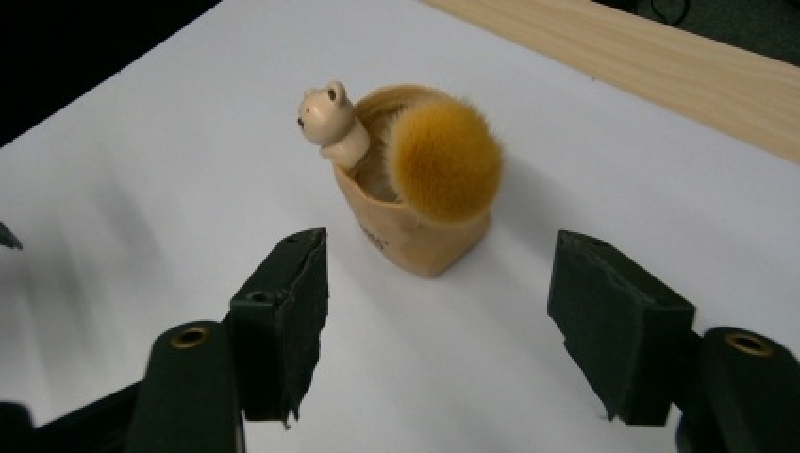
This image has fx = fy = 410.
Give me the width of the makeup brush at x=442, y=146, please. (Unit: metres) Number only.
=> 0.029
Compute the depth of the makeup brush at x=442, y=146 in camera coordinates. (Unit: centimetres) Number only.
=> 9.7
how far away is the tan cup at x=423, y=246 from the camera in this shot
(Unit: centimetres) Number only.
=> 20.9
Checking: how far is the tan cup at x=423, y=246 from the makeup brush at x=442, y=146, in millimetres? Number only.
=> 115
